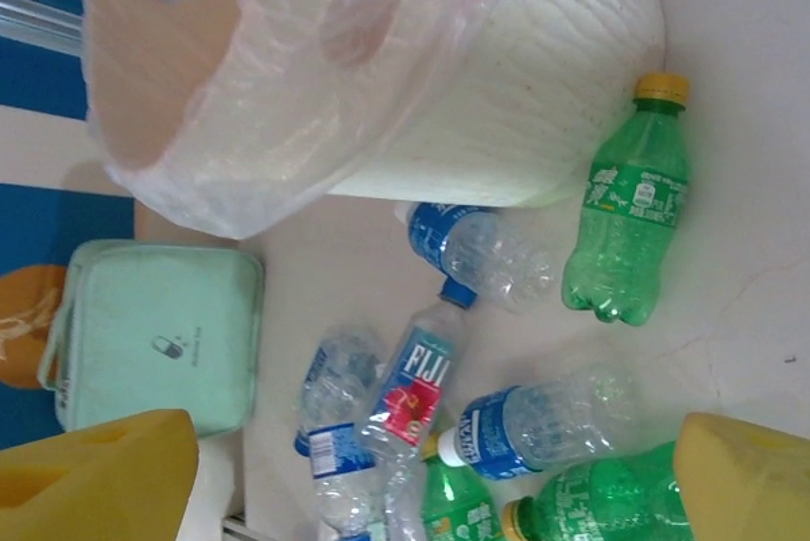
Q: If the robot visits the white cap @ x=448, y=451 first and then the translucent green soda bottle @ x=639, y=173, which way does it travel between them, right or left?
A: Right.
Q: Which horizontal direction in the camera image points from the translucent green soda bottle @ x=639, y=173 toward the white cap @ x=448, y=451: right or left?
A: Left.
